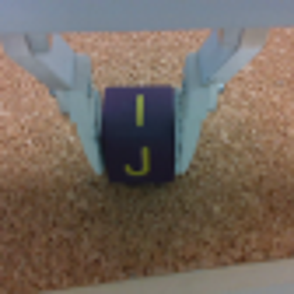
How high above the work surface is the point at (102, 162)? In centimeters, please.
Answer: 1.6 cm
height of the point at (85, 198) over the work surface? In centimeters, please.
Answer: 0.0 cm
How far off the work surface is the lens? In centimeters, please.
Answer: 17.2 cm
